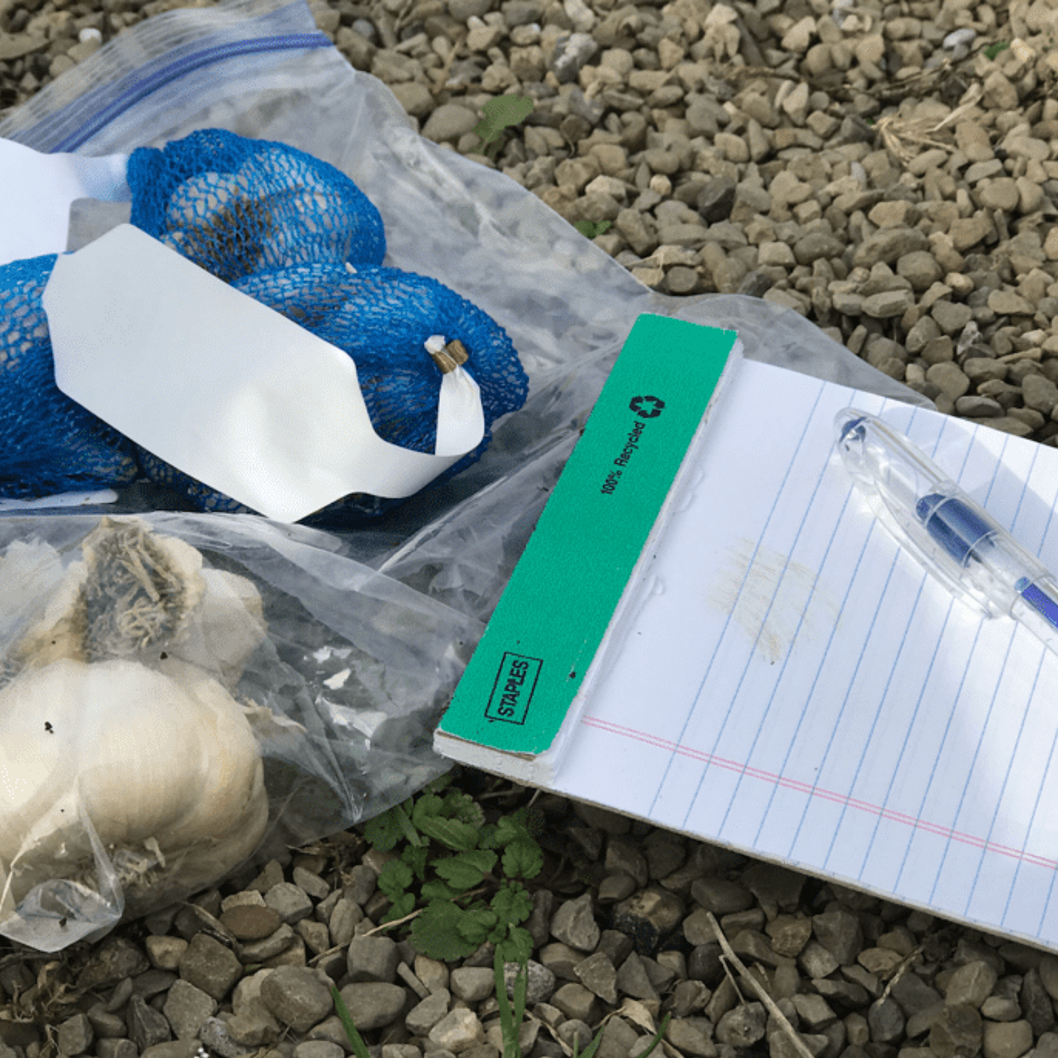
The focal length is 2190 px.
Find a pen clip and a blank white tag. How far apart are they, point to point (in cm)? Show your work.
Pen clip: at (901, 495), depth ≈ 48.6 cm
Blank white tag: at (232, 384), depth ≈ 48.5 cm
Difference in the image plane ≈ 15.0 cm
Depth difference = 48.6 - 48.5 = 0.1 cm
Total distance = √(difference in the image plane² + depth difference²) = √(15.0² + 0.1²) = 15.0 cm
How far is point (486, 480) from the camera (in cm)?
52.7
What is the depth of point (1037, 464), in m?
0.49
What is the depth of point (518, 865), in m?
0.47
